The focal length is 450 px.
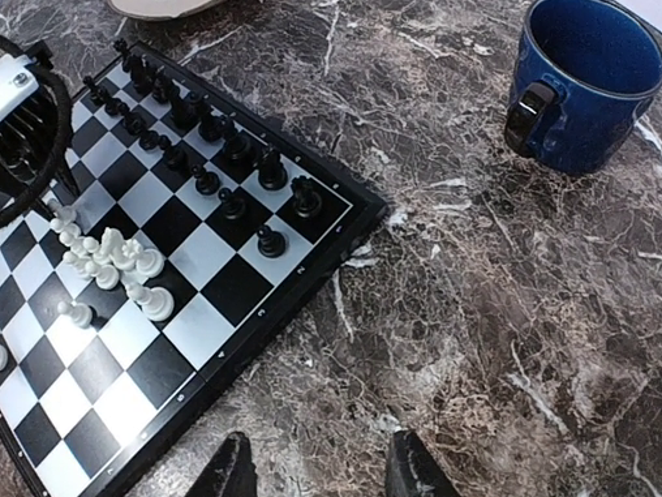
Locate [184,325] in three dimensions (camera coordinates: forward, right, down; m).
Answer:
(0.240, -0.082, 0.044)

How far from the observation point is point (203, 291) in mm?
247

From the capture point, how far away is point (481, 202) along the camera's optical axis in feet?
0.873

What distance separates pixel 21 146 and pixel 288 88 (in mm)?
210

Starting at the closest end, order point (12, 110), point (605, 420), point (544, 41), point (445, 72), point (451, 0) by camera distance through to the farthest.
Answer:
1. point (12, 110)
2. point (605, 420)
3. point (544, 41)
4. point (445, 72)
5. point (451, 0)

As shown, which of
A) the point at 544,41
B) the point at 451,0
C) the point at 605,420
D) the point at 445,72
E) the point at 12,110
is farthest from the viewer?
the point at 451,0

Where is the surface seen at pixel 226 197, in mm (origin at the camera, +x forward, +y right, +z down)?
(243, -58, -28)

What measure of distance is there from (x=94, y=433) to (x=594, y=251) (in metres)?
0.318

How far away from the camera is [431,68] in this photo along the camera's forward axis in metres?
0.313

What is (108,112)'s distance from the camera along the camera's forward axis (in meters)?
0.312

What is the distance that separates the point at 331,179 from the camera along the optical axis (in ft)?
0.871

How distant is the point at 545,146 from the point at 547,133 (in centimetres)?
1.4

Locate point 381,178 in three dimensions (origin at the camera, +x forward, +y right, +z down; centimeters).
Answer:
(28.1, 3.2, -4.5)

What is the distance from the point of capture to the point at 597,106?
7.74 inches

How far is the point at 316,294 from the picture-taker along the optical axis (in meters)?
0.256

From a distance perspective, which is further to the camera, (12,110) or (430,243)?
(430,243)

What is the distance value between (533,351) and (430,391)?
0.062m

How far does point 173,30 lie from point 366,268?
0.298 meters

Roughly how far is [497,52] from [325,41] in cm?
14.0

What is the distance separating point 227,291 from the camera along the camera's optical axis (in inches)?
9.66

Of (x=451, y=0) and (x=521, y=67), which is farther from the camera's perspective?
(x=451, y=0)

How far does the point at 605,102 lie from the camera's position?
0.191 metres

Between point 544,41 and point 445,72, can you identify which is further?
point 445,72
